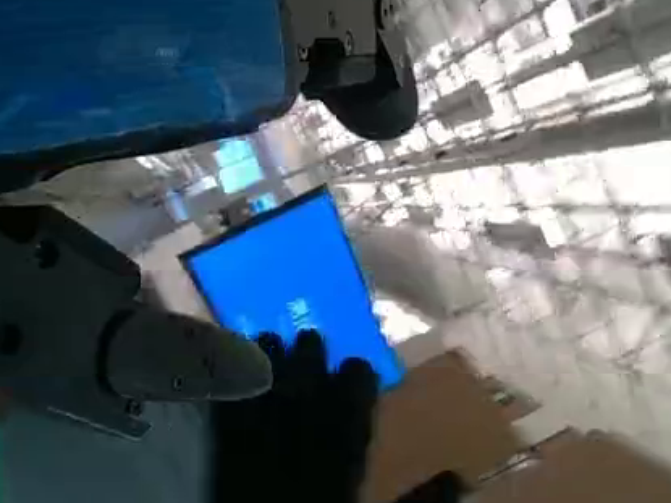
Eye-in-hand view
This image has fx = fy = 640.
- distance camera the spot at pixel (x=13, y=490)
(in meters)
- Approx. 1.10 metres.
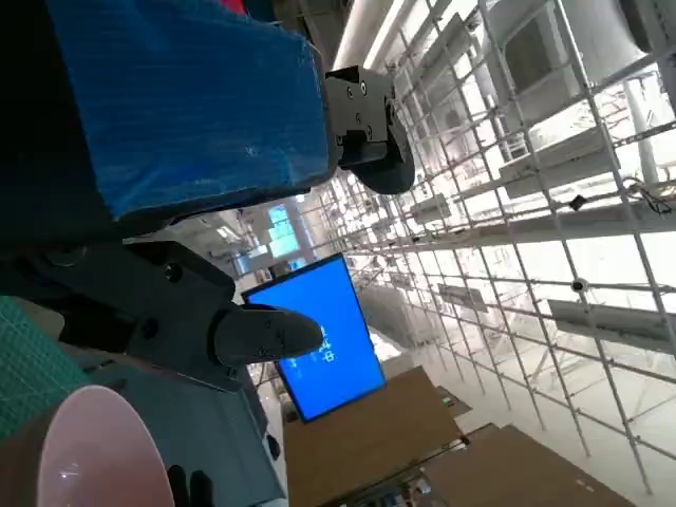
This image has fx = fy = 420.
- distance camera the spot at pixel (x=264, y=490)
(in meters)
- Approx. 1.09 metres.
